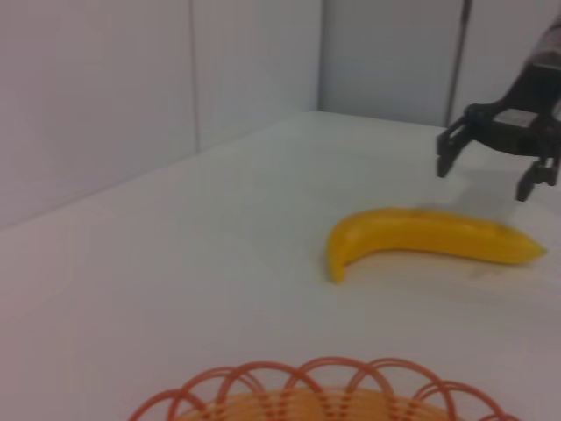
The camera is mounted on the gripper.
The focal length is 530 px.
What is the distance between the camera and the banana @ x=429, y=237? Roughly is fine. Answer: 49 centimeters.
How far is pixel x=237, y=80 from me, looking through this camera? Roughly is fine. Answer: 85 centimeters.
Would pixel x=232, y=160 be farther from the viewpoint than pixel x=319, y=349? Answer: Yes.
